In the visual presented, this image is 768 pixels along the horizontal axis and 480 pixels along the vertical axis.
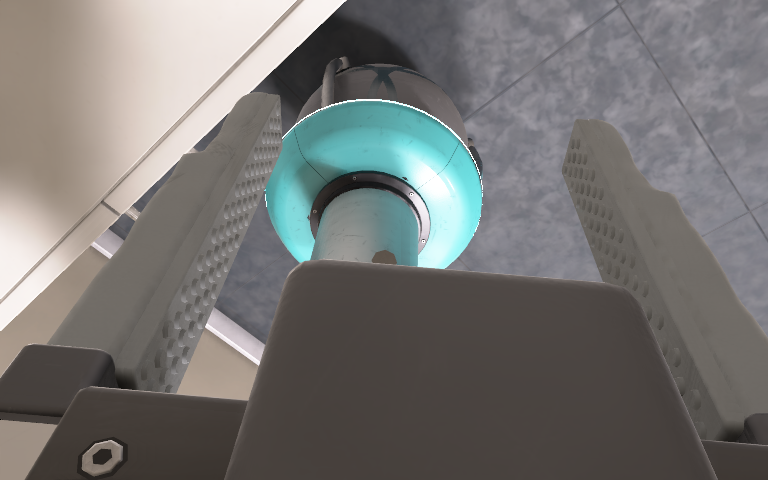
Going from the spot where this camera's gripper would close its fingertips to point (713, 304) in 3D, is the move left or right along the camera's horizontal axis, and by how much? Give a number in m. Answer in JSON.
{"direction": "right", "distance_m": 0.044}

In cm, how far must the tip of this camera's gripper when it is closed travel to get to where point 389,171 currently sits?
71.8

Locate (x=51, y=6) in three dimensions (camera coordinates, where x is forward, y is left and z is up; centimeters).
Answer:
(36.5, 20.8, 14.6)

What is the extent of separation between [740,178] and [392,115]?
88.7 cm

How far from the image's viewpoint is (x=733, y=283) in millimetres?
1463

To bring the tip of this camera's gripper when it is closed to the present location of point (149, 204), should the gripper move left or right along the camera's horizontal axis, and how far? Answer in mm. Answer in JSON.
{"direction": "left", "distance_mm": 57}

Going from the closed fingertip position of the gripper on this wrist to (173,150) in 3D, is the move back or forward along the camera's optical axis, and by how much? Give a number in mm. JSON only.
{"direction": "forward", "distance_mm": 257}

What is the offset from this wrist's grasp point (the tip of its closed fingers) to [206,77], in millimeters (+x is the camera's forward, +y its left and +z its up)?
(221, 129, 78)

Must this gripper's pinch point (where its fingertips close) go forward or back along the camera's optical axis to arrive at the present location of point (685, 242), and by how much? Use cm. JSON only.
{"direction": "back", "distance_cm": 5.3}

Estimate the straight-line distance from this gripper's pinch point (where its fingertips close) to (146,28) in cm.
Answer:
28.1

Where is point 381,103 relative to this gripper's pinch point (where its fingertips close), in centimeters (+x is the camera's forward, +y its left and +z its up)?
(70.7, 1.5, 17.4)

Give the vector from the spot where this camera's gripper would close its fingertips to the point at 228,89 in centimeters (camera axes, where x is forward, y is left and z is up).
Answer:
(22.7, 11.6, 7.1)

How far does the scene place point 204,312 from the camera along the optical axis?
0.110 metres

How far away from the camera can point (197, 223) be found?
0.110m

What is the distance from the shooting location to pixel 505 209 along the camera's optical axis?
137.5cm

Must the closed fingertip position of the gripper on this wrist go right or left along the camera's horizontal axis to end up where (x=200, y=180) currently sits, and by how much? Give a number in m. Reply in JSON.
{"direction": "left", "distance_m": 0.049}

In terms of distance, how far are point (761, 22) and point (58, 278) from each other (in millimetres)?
1542

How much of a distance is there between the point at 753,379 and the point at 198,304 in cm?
8.9

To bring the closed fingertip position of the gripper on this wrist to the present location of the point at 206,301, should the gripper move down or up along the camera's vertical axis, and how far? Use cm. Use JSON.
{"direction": "down", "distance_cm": 4.2}

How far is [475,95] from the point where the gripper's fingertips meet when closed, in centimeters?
109.8
